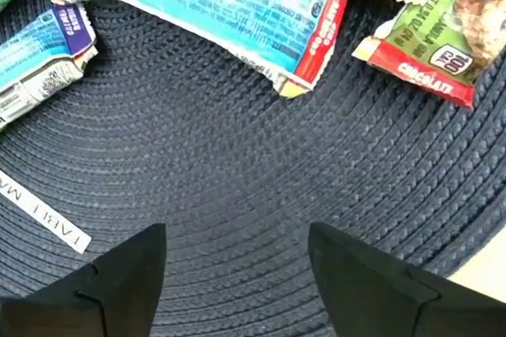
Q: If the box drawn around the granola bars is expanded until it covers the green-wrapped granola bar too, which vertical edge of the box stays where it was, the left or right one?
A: left
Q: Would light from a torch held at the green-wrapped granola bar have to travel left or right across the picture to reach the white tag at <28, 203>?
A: left
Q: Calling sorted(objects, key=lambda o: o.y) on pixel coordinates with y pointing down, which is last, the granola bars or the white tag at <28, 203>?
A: the white tag
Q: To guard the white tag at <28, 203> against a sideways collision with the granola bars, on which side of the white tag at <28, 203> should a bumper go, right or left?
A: right
